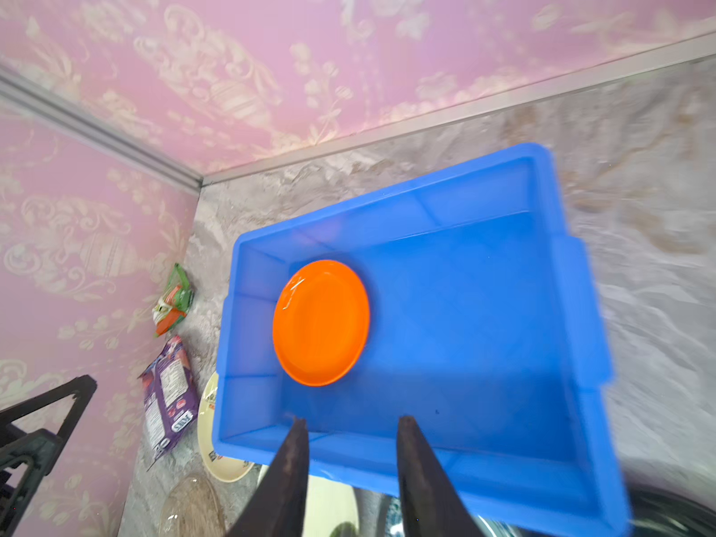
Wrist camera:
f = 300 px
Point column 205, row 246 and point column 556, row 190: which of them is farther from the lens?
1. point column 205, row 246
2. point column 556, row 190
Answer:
1. point column 205, row 246
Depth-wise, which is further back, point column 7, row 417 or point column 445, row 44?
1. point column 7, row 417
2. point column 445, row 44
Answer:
2. point column 445, row 44
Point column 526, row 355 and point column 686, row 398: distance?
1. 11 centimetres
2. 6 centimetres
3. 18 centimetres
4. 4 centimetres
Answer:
1. 11 centimetres
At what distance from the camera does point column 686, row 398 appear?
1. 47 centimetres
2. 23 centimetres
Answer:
2. 23 centimetres
